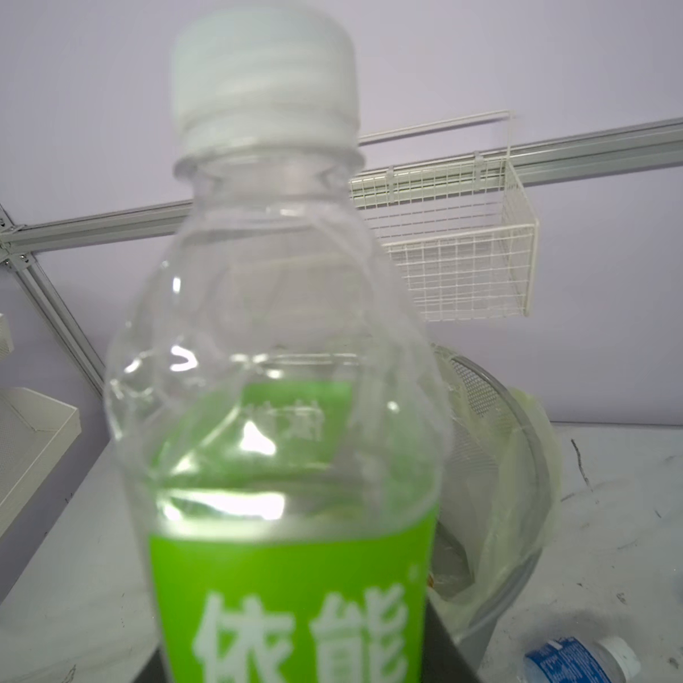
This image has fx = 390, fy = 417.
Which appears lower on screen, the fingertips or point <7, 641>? Point <7, 641>.
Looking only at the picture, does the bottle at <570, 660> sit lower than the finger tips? Yes.
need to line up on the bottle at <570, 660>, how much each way Right: 0.246 m, down: 0.319 m.
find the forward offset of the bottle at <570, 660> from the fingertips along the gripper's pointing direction 0.121 m.
